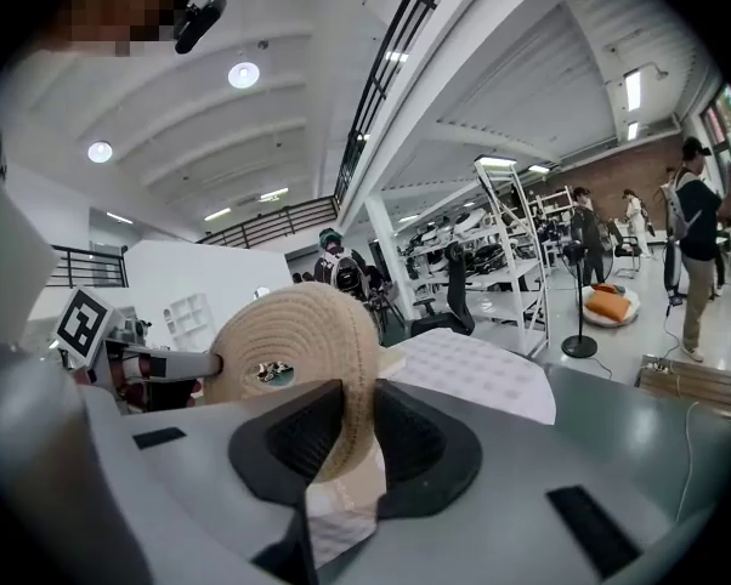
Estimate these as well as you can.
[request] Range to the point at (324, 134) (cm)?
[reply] 384.4 cm
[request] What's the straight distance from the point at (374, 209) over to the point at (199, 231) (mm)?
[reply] 8334 mm
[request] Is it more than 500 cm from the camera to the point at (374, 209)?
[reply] no
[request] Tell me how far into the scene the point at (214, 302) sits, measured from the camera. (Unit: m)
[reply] 3.100 m
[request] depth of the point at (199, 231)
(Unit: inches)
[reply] 246.3 in
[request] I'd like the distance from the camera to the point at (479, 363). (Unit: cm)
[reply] 57.5 cm
